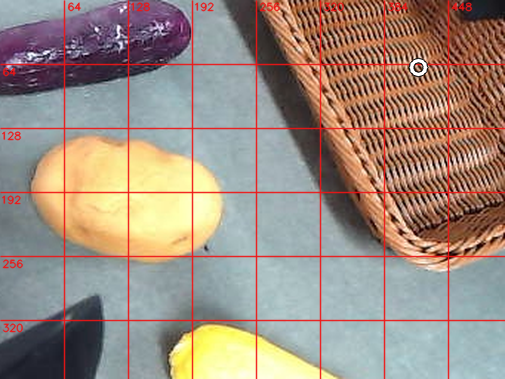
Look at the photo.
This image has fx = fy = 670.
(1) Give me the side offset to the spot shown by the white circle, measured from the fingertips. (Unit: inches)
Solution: Taken left-right from the claw, the spot shown by the white circle is located 2.6 inches to the right.
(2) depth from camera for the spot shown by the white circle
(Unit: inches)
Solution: The picture puts the spot shown by the white circle at a depth of 20.4 inches.
